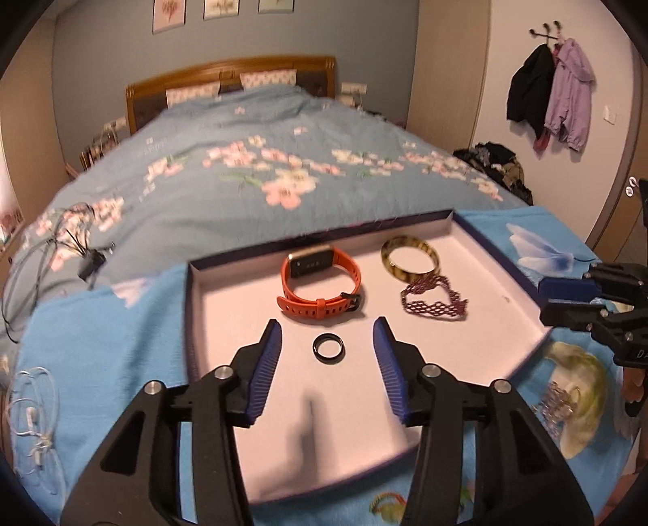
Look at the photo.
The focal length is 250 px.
Please report the distance between the lens and the spot at (479, 283).
A. 38.0 cm
B. 64.5 cm
C. 109.4 cm
D. 22.4 cm
D
Say how much deeper the spot at (530, 199) sits than the tray at (195, 308).
A. 99.4 cm
B. 213.3 cm
A
Estimate depth: the spot at (367, 404).
A. 3.4 cm
B. 6.9 cm
C. 14.0 cm
C
How far into the scene is the spot at (292, 397), counting from the camera?
A. 14.1 cm
B. 8.0 cm
C. 4.6 cm
D. 2.6 cm
A
Depth-wise, the spot at (504, 234) or the spot at (517, 131): which comes first?
A. the spot at (517, 131)
B. the spot at (504, 234)
B
What depth does the camera see the spot at (234, 298) at?
A. 19.7 cm
B. 42.8 cm
A
How far is the tray at (195, 308) to the spot at (517, 131)?
A. 193.5 cm
B. 93.1 cm
C. 44.8 cm
D. 402.2 cm
A
